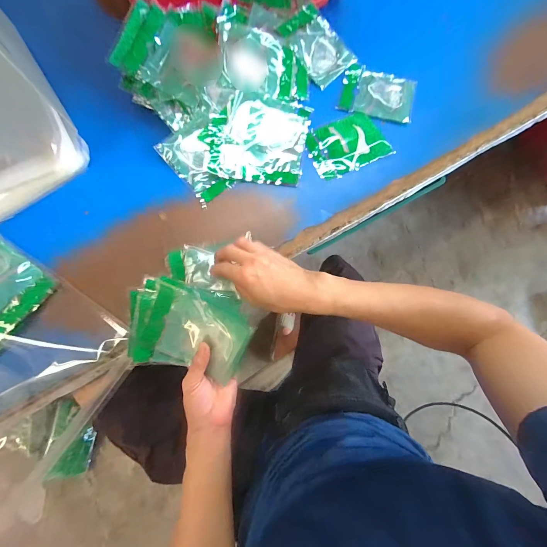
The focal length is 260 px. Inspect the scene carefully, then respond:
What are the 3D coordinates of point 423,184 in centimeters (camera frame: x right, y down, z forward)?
(28.0, -16.6, 48.6)

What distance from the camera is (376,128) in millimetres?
474

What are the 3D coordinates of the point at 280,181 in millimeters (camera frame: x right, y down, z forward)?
(11, -155, 440)

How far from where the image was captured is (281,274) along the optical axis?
13.21 inches

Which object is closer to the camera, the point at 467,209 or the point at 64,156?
the point at 64,156

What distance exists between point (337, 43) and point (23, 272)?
2.234 ft

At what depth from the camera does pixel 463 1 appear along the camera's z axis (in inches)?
45.54

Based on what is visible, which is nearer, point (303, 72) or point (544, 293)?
point (303, 72)

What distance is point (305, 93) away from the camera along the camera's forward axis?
0.49 metres

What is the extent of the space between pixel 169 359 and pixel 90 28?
0.61 m

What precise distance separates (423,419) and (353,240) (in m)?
0.79

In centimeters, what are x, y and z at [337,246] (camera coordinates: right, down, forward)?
(29.6, -12.3, 119.8)

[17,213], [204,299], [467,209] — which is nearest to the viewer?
[204,299]

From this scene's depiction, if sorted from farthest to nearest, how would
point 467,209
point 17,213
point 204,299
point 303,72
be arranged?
point 467,209 → point 303,72 → point 17,213 → point 204,299

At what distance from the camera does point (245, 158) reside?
447mm

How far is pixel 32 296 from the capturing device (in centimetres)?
38.6

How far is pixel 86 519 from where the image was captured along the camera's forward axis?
97.9 centimetres

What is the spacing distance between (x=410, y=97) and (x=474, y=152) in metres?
0.16

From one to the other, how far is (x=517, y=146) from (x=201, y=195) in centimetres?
174.5

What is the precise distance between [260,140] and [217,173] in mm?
95

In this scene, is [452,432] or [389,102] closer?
[389,102]

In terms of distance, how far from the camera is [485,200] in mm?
1284

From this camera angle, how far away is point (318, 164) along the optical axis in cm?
45.9
